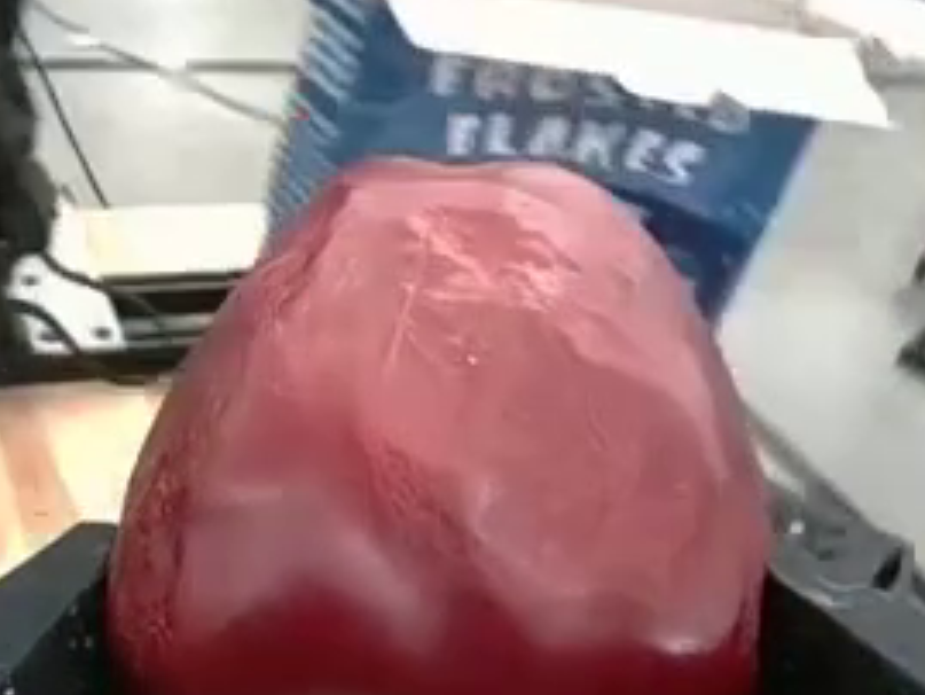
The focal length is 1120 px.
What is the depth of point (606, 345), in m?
0.09
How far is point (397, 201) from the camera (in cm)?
10.1
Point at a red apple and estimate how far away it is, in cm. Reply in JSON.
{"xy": [441, 555], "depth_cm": 8.3}
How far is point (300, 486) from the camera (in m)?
0.09
